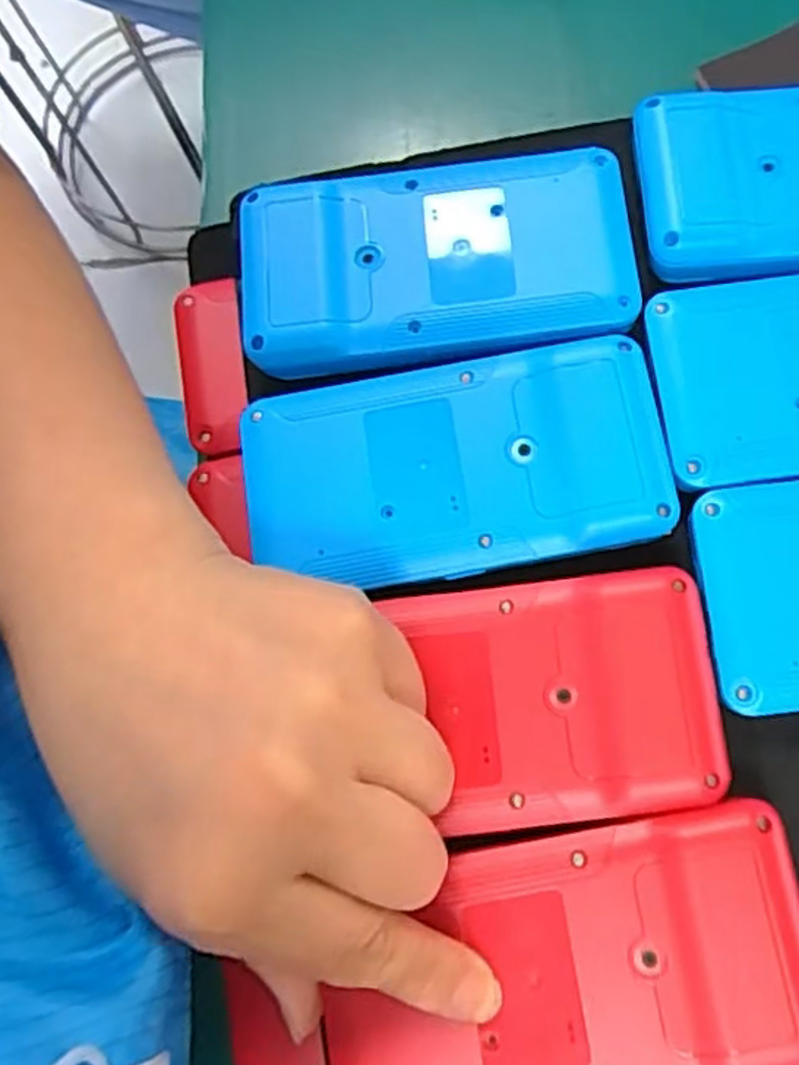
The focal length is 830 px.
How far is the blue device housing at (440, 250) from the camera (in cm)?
25.9
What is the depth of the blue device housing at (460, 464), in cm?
24.2
